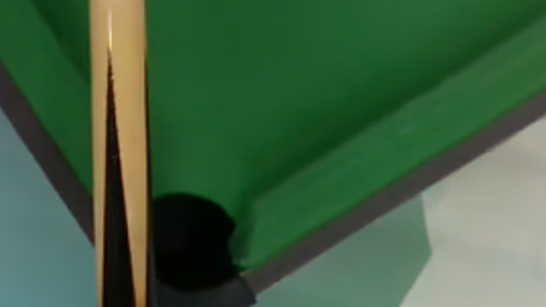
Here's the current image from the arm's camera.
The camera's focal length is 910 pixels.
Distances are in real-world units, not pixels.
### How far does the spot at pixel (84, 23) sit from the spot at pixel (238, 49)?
5.5 centimetres

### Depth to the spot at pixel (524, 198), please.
40.2 centimetres

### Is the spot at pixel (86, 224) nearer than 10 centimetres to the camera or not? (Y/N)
N

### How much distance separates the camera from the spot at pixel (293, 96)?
32.9 centimetres

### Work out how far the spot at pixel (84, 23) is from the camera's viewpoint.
31.6 centimetres

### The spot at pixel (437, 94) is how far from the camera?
32.0 centimetres

